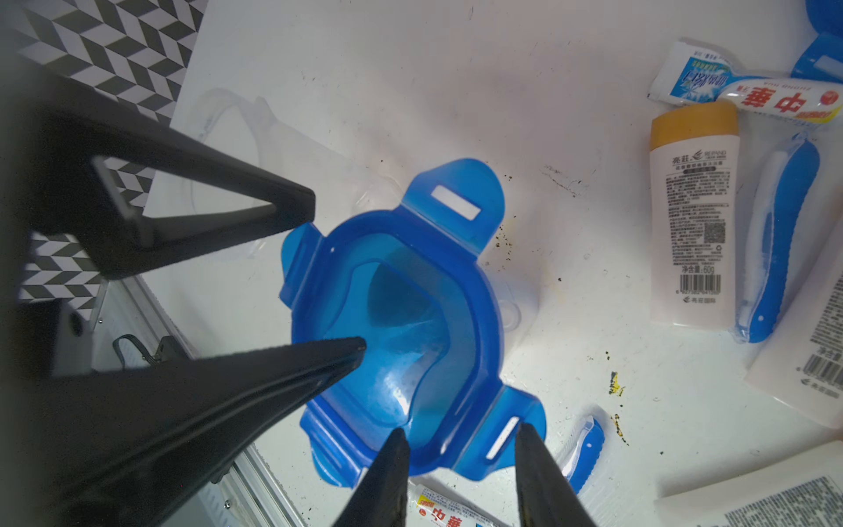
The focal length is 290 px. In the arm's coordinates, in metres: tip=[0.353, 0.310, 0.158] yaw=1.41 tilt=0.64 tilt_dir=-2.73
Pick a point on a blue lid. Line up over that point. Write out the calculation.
Blue lid: pixel (387, 280)
Where the gripper would land: (449, 440)
Error right in the image ≈ -0.023 m
Error up in the image ≈ 0.049 m
Image right, in the arm's axes = (cos(yaw), sin(yaw)) = (cos(1.41), sin(1.41)) = (0.160, 0.987)
Image up, in the arm's axes = (-sin(yaw), cos(yaw)) = (-0.987, 0.160)
Move = error right · image right + error up · image up = -0.023 · (0.160, 0.987) + 0.049 · (-0.987, 0.160) = (-0.052, -0.015) m
New position = tip + move = (0.353, 0.310) + (-0.052, -0.015) = (0.301, 0.295) m
Distance to move = √((-0.052)² + (-0.015)²) = 0.054 m
Lined up already (within 0.02 m)? 0.054 ≥ 0.02, so no
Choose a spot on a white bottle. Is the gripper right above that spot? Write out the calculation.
White bottle: pixel (695, 141)
Where the gripper would land: (449, 440)
Error right in the image ≈ 0.106 m
Error up in the image ≈ 0.127 m
Image right, in the arm's axes = (cos(yaw), sin(yaw)) = (cos(1.41), sin(1.41)) = (0.160, 0.987)
Image up, in the arm's axes = (-sin(yaw), cos(yaw)) = (-0.987, 0.160)
Move = error right · image right + error up · image up = 0.106 · (0.160, 0.987) + 0.127 · (-0.987, 0.160) = (-0.108, 0.125) m
New position = tip + move = (0.353, 0.310) + (-0.108, 0.125) = (0.245, 0.435) m
Distance to move = √((-0.108)² + 0.125²) = 0.165 m
Lined up (within 0.02 m)? 0.165 ≥ 0.02, so no
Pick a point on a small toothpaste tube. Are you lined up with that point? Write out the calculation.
Small toothpaste tube: pixel (698, 75)
Where the gripper would land: (449, 440)
Error right in the image ≈ 0.114 m
Error up in the image ≈ 0.171 m
Image right, in the arm's axes = (cos(yaw), sin(yaw)) = (cos(1.41), sin(1.41)) = (0.160, 0.987)
Image up, in the arm's axes = (-sin(yaw), cos(yaw)) = (-0.987, 0.160)
Move = error right · image right + error up · image up = 0.114 · (0.160, 0.987) + 0.171 · (-0.987, 0.160) = (-0.151, 0.140) m
New position = tip + move = (0.353, 0.310) + (-0.151, 0.140) = (0.202, 0.450) m
Distance to move = √((-0.151)² + 0.140²) = 0.206 m
Lined up (within 0.02 m)? 0.206 ≥ 0.02, so no
